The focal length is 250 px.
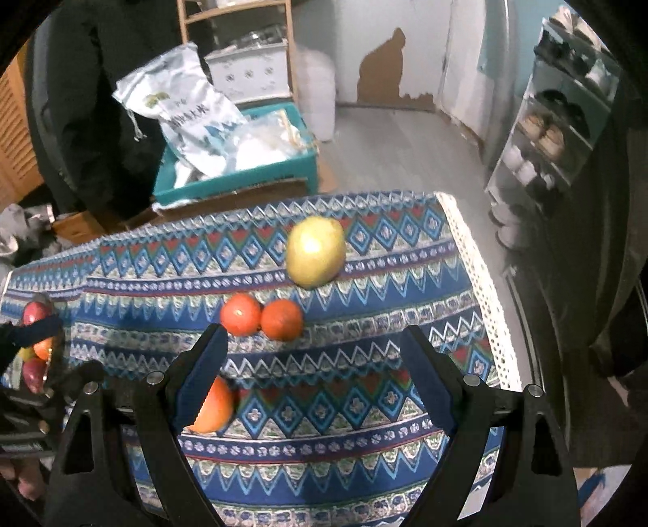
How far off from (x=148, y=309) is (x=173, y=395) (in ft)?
0.944

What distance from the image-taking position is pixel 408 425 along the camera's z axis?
0.670 ft

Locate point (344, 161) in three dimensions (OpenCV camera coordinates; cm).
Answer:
(13.7, -44.0, 102.2)

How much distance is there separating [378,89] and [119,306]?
1660 mm

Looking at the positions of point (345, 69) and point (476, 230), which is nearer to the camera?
point (476, 230)

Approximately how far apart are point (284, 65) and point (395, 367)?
2.310 ft

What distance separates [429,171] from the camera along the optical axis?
986 millimetres

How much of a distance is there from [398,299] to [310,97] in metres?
0.958

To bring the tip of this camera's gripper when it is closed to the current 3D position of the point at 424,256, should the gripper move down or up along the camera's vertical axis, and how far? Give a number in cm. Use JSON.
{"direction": "up", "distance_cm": 4.4}

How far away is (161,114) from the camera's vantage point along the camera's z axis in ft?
1.251

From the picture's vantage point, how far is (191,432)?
204 mm

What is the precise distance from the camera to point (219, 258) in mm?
321

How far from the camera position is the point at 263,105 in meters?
0.601

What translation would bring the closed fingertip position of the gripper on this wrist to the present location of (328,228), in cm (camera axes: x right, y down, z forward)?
(1.5, -7.2, 13.5)

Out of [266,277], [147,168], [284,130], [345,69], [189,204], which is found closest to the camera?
[266,277]

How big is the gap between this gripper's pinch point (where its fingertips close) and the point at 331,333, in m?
0.151

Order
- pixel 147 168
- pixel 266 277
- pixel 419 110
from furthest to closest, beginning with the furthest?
pixel 419 110 > pixel 147 168 > pixel 266 277

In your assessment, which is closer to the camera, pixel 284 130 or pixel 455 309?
pixel 455 309

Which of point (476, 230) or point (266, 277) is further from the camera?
point (476, 230)

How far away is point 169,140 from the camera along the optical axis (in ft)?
1.431

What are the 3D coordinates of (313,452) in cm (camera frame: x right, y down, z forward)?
(0.0, 18.8, 19.5)

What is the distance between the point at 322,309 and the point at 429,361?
21.3cm

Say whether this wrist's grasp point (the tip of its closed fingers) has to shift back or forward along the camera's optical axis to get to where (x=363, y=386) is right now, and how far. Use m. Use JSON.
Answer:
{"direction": "forward", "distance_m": 0.107}

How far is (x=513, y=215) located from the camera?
2.510 ft

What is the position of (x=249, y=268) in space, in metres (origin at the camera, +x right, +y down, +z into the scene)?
(-0.083, 0.009, 0.317)

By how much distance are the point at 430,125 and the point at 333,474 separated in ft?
5.385

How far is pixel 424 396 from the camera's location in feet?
0.256
